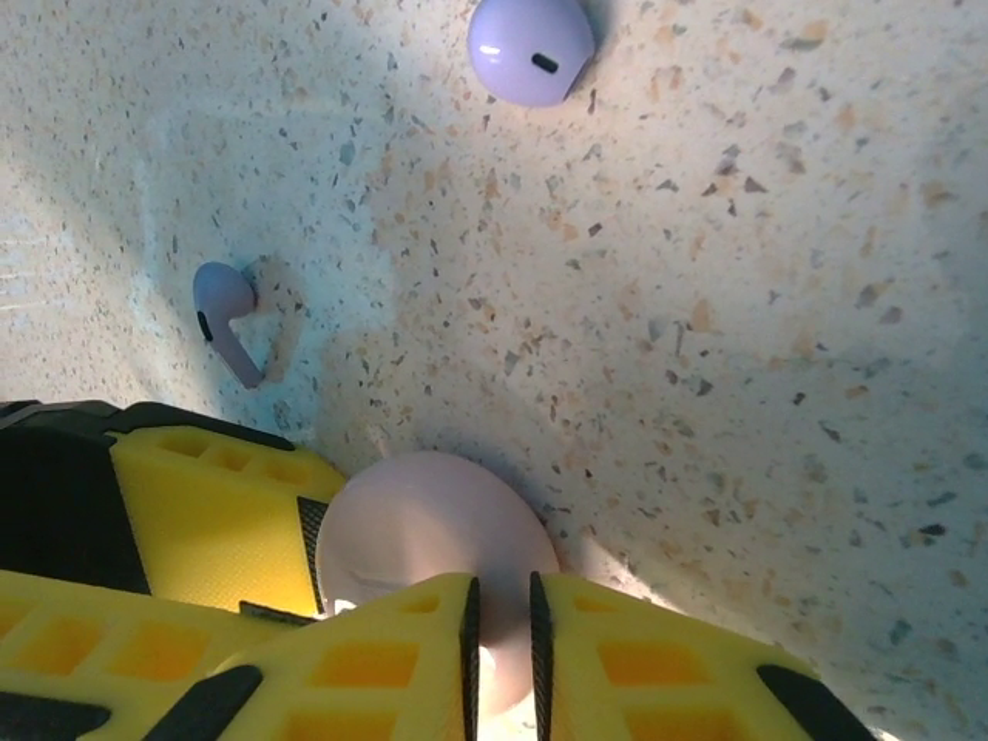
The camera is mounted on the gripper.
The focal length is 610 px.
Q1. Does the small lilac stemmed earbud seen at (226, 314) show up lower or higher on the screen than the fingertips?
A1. Higher

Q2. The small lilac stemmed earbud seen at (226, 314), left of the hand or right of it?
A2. Left

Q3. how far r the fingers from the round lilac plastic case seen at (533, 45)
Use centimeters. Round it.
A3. 8 cm

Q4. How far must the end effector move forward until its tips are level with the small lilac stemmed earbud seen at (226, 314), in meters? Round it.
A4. 0.07 m

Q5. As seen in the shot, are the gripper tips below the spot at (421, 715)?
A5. No

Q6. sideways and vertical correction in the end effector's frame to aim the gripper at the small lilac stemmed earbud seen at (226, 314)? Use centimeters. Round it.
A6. Left: 7 cm, then up: 2 cm

